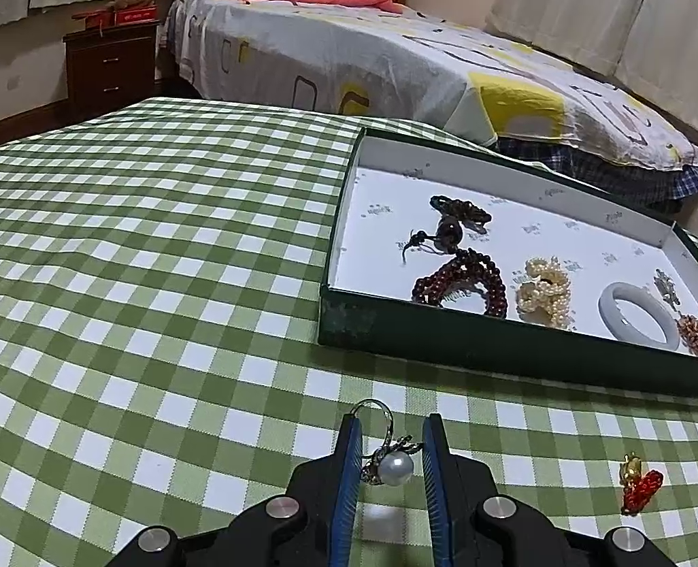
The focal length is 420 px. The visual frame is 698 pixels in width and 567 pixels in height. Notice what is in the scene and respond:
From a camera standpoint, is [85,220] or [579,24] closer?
[85,220]

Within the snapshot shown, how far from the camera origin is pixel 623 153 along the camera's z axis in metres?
0.774

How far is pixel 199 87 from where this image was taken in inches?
57.15

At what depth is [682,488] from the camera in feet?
0.482

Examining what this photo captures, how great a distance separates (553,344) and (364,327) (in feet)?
0.290

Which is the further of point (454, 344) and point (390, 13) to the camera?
point (390, 13)

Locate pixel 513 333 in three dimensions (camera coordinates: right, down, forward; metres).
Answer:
(0.072, 0.021, 0.174)

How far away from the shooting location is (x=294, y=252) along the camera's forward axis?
24.6 cm

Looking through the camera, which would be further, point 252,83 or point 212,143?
point 252,83

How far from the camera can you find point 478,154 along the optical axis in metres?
0.335

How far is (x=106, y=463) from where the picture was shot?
131 mm

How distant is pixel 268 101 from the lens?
0.955 m

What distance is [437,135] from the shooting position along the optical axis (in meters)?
0.478

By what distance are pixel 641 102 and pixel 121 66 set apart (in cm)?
233.7

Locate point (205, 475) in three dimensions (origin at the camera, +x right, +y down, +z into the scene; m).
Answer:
(-0.055, 0.069, 0.137)

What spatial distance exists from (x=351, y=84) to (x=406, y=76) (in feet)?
0.451

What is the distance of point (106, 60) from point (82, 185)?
1837 millimetres
